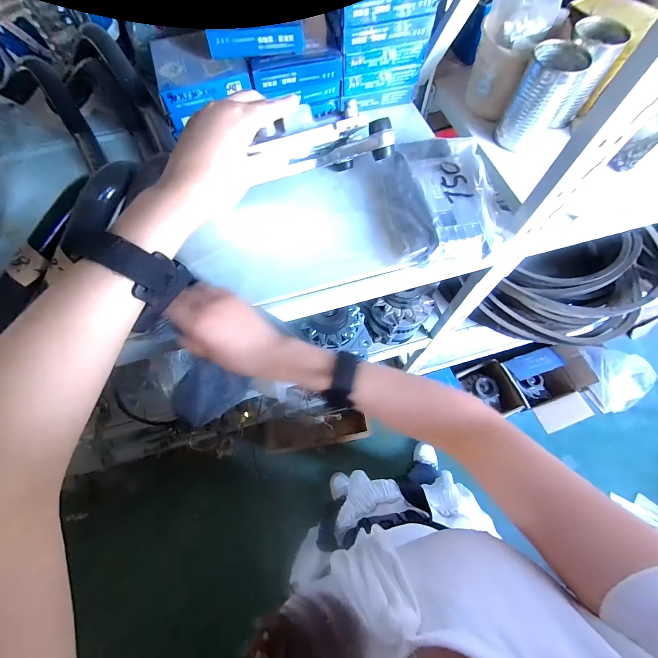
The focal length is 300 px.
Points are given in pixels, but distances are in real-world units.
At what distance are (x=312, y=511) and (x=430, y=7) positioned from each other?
4.488ft

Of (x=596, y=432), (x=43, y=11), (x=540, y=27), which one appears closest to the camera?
(x=540, y=27)

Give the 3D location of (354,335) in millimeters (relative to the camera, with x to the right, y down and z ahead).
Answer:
(53, 13, 619)

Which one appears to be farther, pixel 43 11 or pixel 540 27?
pixel 43 11

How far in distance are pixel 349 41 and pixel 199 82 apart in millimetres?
223

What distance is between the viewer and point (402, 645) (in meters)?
0.16

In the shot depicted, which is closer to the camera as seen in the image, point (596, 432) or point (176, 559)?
point (176, 559)

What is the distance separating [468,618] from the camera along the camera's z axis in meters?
0.17

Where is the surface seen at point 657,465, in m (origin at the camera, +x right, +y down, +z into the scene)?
(1.371, 0.570, 1.261)

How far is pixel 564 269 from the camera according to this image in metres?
0.80

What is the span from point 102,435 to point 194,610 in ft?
1.85

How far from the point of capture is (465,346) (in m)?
1.33

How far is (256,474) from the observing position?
110.1 centimetres

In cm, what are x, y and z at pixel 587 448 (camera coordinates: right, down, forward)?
(112.7, 52.0, 131.6)

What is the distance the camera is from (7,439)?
156 millimetres

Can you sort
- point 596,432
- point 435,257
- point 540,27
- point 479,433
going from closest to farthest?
point 479,433
point 435,257
point 540,27
point 596,432

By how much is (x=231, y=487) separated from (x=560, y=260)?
3.993ft

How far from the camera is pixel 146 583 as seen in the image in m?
0.77

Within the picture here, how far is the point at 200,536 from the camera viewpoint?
0.91m

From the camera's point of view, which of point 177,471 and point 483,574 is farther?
point 177,471

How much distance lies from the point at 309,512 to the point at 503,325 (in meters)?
0.96

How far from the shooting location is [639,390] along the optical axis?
3.825 feet

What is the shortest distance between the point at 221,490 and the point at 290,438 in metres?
0.30
